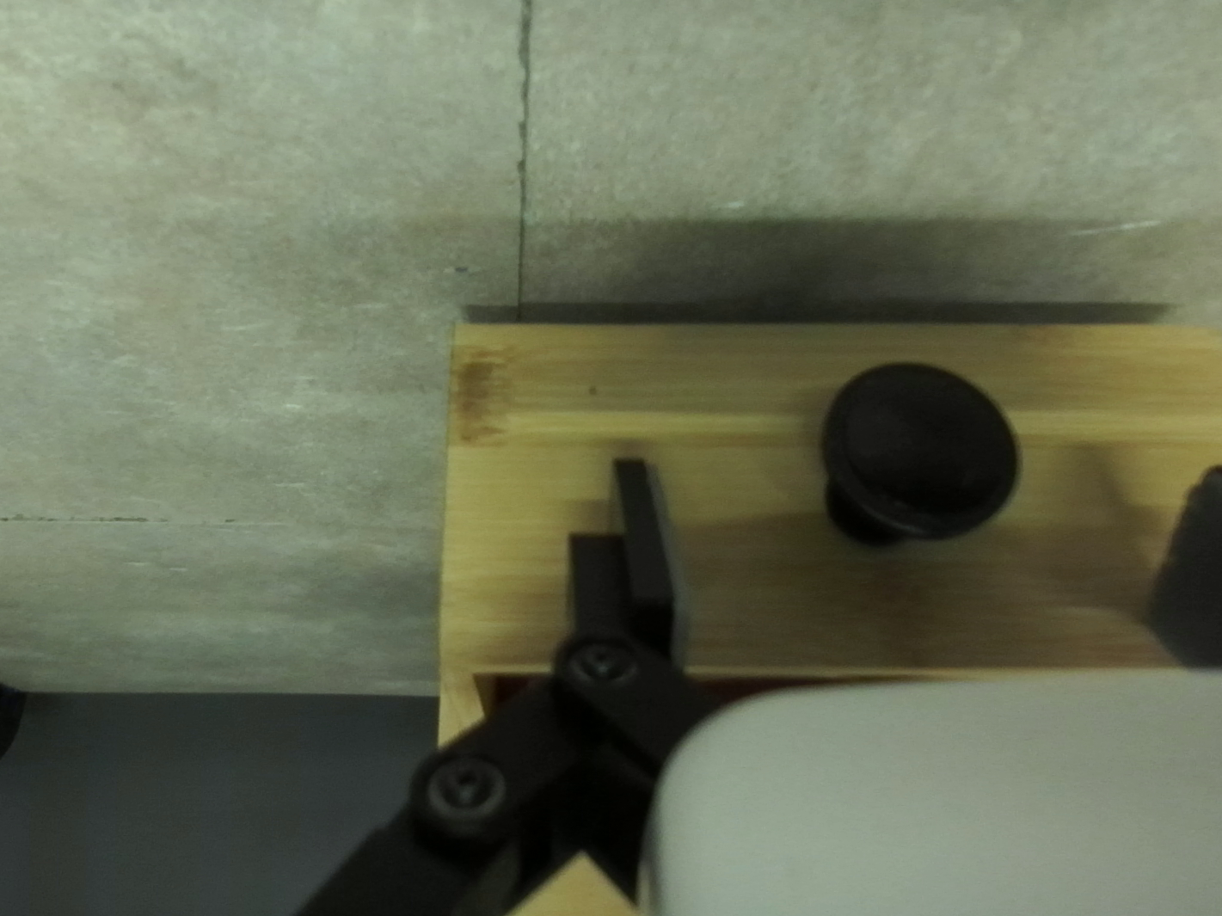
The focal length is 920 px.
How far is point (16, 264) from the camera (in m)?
0.183
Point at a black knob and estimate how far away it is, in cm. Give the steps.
Position in the image: (918, 450)
Edges: (822, 458), (1016, 443)
Size in pixels = √((1016 - 822)² + (458 - 443)²) = 195 px
Physical size ≈ 3.2 cm
Distance = focal length × physical size / size in pixels = 920 × 3.2 / 195 = 15.1 cm
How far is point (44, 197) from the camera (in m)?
0.165
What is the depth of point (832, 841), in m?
0.069
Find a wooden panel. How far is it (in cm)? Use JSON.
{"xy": [730, 404], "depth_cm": 17.4}
